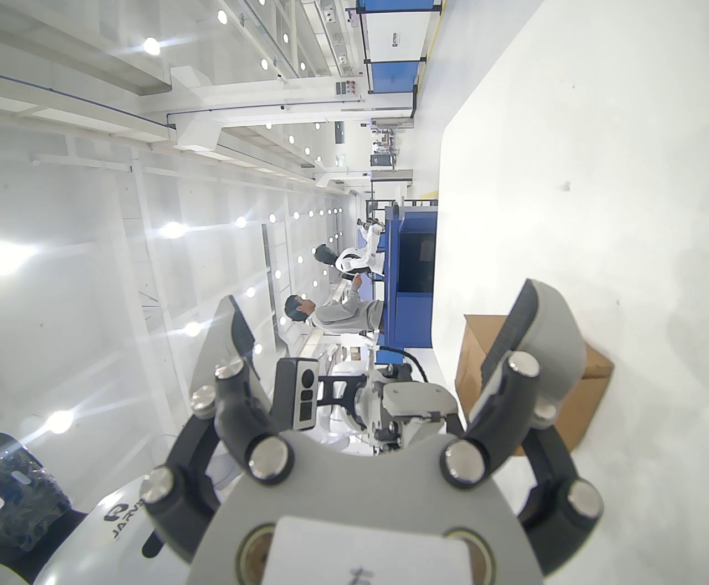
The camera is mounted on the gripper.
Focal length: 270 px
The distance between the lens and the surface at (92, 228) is 312.5 centimeters.
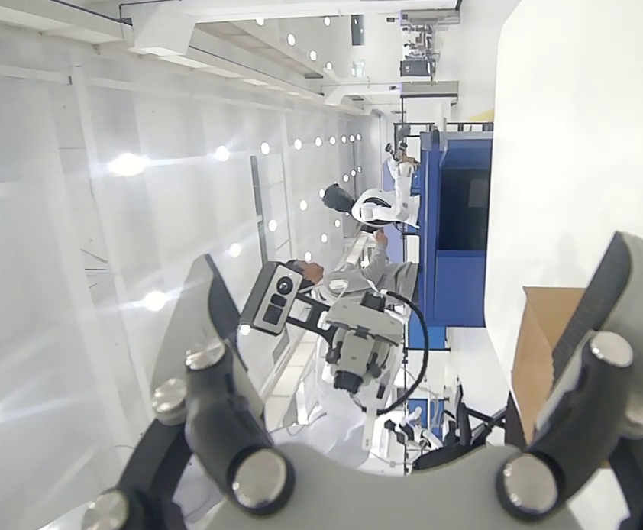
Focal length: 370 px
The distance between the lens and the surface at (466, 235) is 124.1 centimeters.
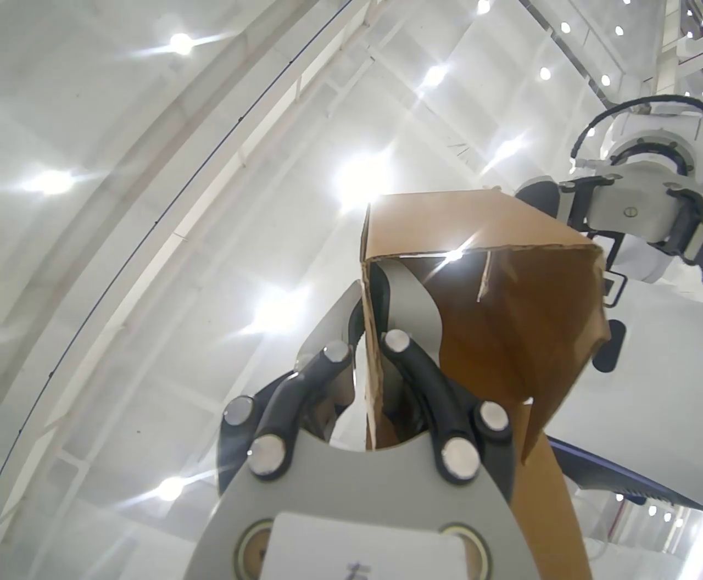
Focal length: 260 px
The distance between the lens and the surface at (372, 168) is 421.3 centimeters.
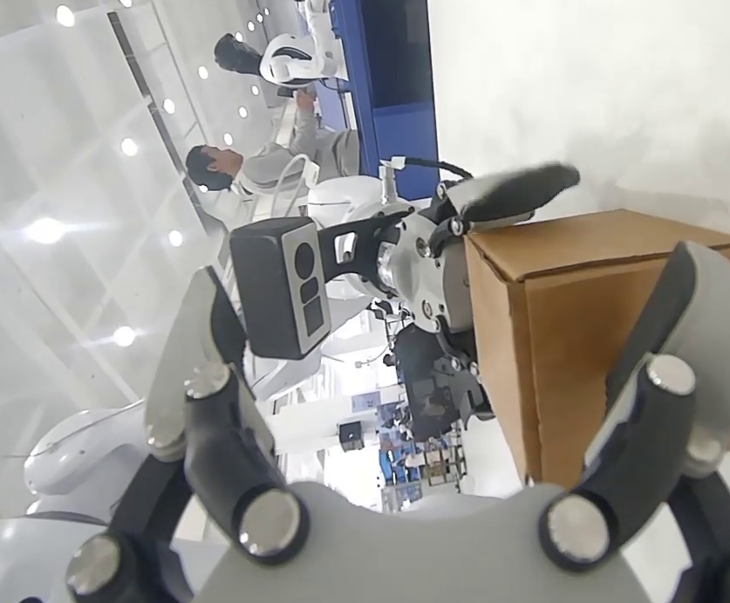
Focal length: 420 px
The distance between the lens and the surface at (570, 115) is 21.8 centimeters.
